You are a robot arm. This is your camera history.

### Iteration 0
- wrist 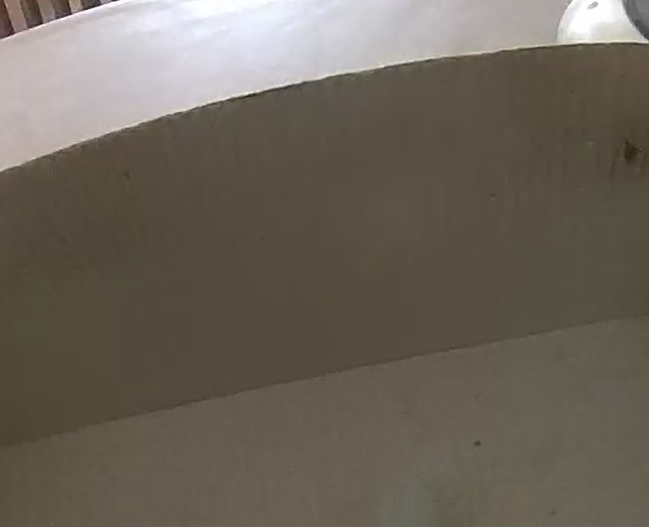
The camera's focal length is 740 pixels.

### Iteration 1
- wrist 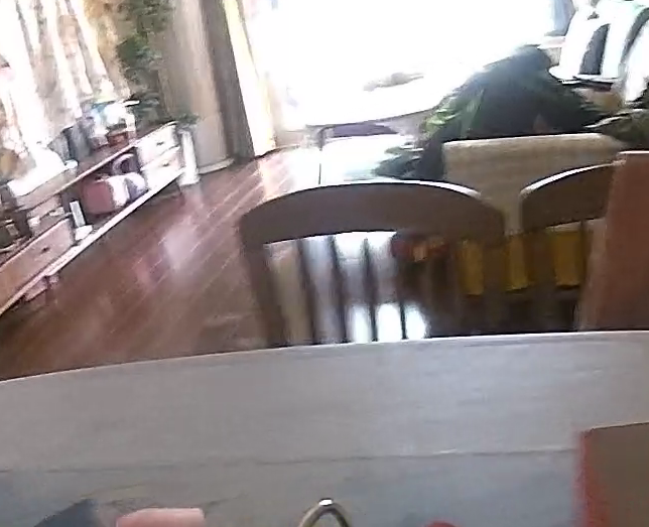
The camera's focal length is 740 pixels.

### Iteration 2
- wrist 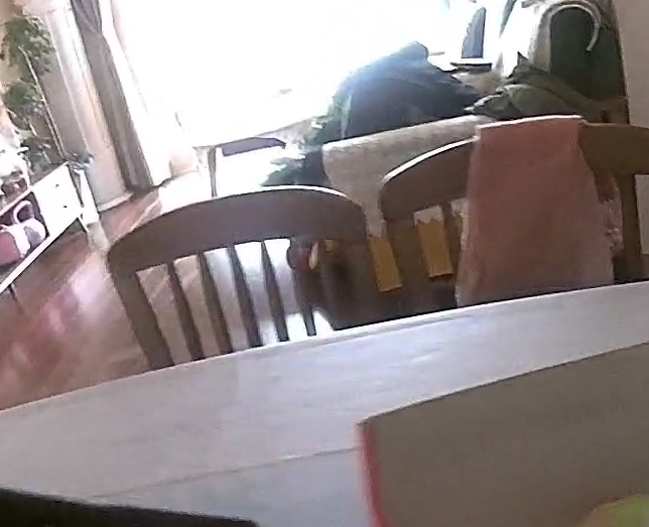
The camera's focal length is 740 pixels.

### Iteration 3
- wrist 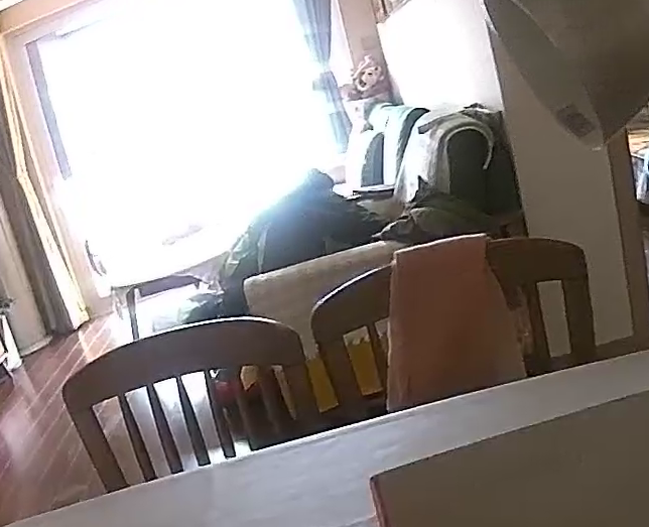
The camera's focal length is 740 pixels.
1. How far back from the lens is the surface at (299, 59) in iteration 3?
Roughly 4852 mm.
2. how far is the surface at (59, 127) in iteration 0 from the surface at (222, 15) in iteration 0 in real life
~108 mm
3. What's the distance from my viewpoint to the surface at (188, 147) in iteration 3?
It's roughly 4956 mm from the lens.
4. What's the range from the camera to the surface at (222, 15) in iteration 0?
411 mm, roughly.
